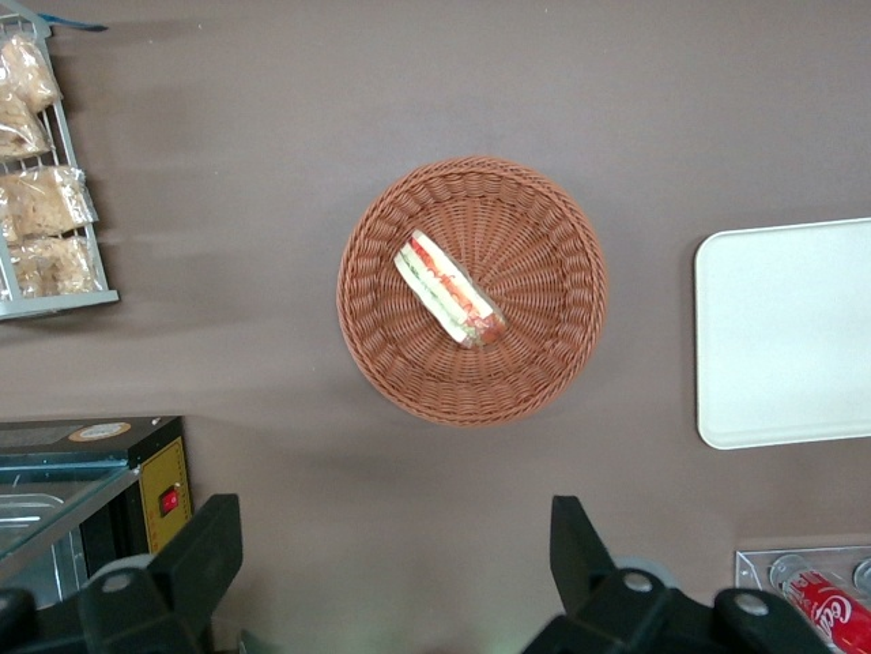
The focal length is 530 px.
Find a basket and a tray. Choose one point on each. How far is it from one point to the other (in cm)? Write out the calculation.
Basket: pixel (521, 237), depth ≈ 60.5 cm
Tray: pixel (781, 292), depth ≈ 62.6 cm
Gap in the image plane ≈ 32.0 cm
Depth gap = 62.6 - 60.5 = 2.1 cm
Distance = √(gap in the image plane² + depth gap²) = √(32.0² + 2.1²) = 32.1 cm
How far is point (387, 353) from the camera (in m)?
0.62
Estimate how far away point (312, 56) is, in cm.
59.1
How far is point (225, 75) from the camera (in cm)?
59.5
